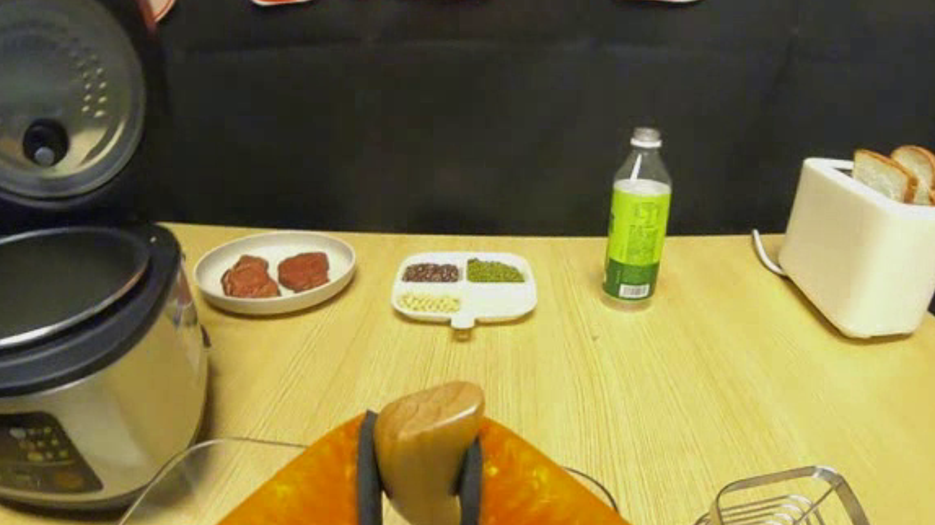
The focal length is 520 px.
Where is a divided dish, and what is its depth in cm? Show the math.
Pixel: (466, 286)
Edges: (391, 291), (536, 291)
Size in the image = 536 − 391 = 145 px
True size ≈ 16.2 cm
Depth = focal length × true size / size in the image = 520 × 16.2 / 145 = 58.1 cm
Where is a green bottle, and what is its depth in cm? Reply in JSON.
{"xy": [637, 219], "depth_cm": 49.0}
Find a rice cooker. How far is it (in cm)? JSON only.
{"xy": [41, 361], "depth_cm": 20.4}
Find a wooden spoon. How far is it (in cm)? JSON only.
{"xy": [424, 467], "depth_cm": 10.7}
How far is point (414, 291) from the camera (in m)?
0.57
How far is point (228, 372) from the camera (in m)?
0.43
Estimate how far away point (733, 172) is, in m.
0.68
